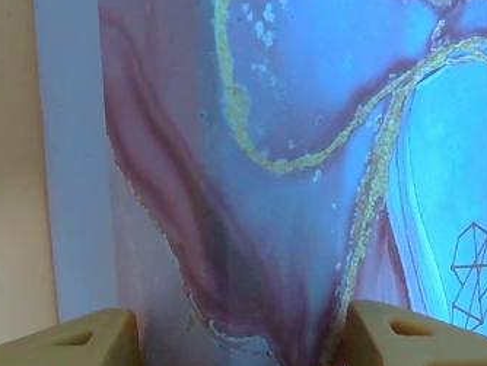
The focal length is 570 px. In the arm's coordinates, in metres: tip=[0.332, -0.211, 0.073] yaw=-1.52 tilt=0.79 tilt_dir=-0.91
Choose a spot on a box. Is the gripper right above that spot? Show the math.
Box: pixel (369, 95)
Spot straight below the gripper: (236, 329)
Offset right in the picture ≈ 0.015 m
Offset up in the picture ≈ 0.039 m
Picture right, in the arm's axes = (cos(yaw), sin(yaw)) = (cos(-1.52), sin(-1.52)) = (0.051, -0.999)
Picture up, in the arm's axes = (-sin(yaw), cos(yaw)) = (0.999, 0.051)
Move = offset right * picture right + offset up * picture up = 0.015 * (0.051, -0.999) + 0.039 * (0.999, 0.051) = (0.040, -0.013) m
Target = tip + move = (0.332, -0.211) + (0.040, -0.013) = (0.372, -0.224) m
Distance to move = sqrt(0.040^2 + (-0.013)^2) = 0.042 m
Lined up (within 0.02 m)? 0.042 >= 0.02, so no
